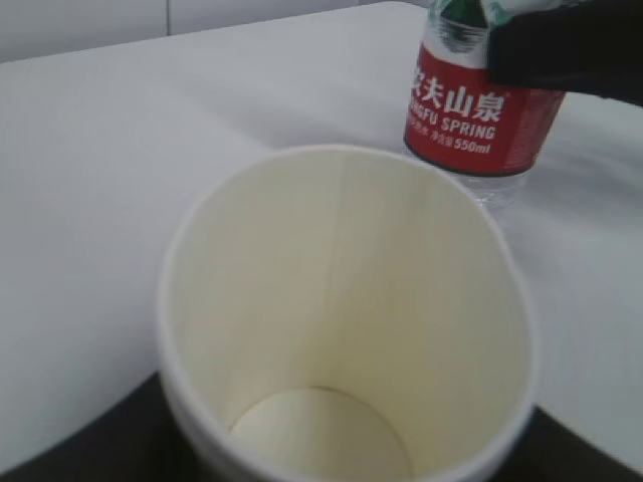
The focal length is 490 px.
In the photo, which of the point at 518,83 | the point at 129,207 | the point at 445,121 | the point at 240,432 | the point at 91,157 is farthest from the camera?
the point at 91,157

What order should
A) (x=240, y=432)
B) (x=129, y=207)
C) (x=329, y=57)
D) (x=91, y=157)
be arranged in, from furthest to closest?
(x=329, y=57), (x=91, y=157), (x=129, y=207), (x=240, y=432)

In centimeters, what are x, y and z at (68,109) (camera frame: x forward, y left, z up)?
(29.0, 14.7, 6.7)

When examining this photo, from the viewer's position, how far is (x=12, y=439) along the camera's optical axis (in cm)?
13.5

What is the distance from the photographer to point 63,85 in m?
0.32

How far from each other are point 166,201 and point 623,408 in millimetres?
203

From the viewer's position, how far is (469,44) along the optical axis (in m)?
0.18

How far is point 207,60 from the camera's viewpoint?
38.7cm

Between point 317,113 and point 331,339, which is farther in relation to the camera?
point 317,113

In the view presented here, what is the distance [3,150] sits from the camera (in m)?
0.25

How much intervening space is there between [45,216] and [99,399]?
9.8cm

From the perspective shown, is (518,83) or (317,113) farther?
(317,113)

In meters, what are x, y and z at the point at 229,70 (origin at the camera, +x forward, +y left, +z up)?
(0.380, 0.070, 0.118)

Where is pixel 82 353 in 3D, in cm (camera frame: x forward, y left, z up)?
(16.0, 7.7, -4.2)

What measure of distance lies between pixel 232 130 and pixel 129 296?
147mm

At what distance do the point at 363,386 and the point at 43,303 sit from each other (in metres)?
0.11

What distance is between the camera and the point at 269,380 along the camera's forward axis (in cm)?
14.6

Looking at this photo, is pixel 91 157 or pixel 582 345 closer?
pixel 582 345

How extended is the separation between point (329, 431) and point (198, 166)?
164 millimetres

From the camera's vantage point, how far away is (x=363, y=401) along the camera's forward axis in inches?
6.00

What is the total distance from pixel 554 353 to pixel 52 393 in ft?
0.57

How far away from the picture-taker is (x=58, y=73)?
1.073 ft

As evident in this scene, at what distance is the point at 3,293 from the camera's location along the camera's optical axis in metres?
0.17
